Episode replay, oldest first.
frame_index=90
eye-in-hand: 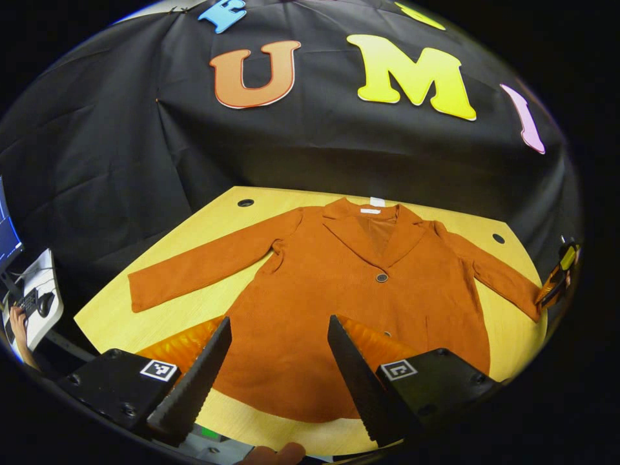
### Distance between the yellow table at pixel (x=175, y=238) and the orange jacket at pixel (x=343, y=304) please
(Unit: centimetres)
44.7

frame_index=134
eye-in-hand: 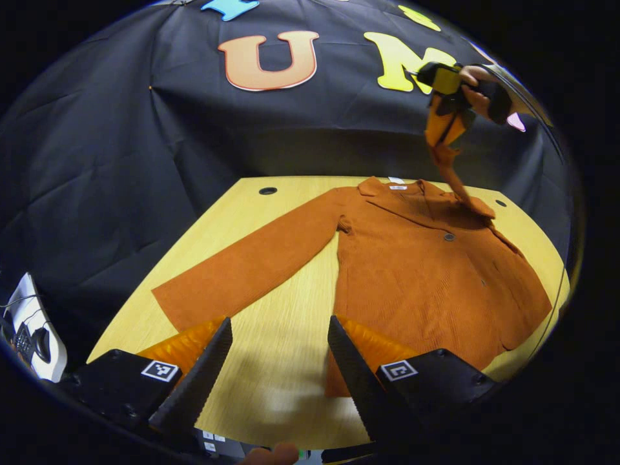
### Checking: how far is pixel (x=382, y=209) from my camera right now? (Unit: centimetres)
45.0

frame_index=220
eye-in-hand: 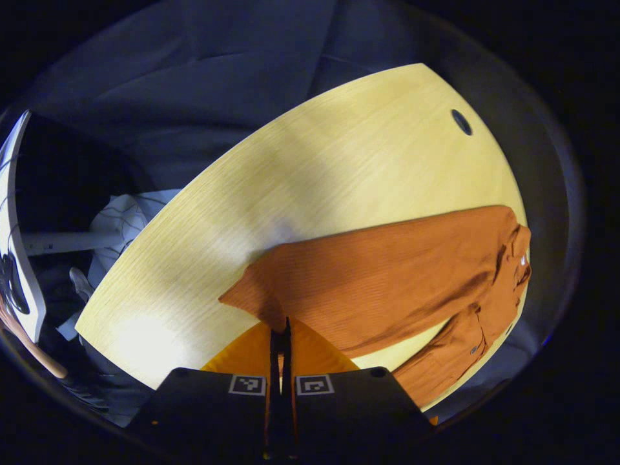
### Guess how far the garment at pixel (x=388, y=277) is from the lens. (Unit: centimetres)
16.2

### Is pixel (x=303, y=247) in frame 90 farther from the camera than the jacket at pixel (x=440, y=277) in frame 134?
yep

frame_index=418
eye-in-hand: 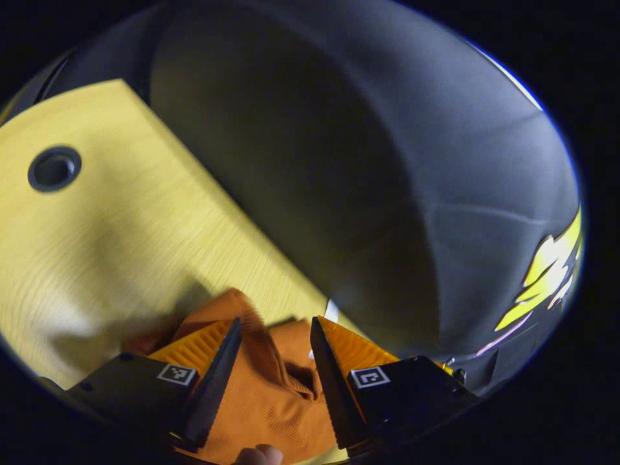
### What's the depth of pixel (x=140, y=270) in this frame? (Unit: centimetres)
11.9

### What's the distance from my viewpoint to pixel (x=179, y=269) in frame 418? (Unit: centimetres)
14.8

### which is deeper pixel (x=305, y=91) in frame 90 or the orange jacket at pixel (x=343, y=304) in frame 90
pixel (x=305, y=91) in frame 90

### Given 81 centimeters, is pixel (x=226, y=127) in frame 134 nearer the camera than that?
yep

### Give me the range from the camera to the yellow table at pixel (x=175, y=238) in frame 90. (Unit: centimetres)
45.9

